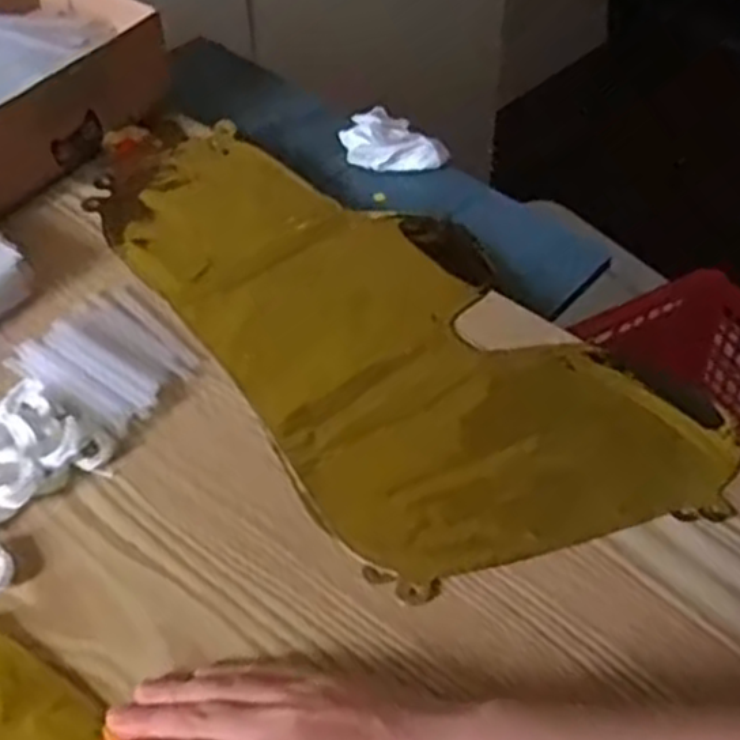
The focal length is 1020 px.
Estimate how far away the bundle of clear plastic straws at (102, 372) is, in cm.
56.2
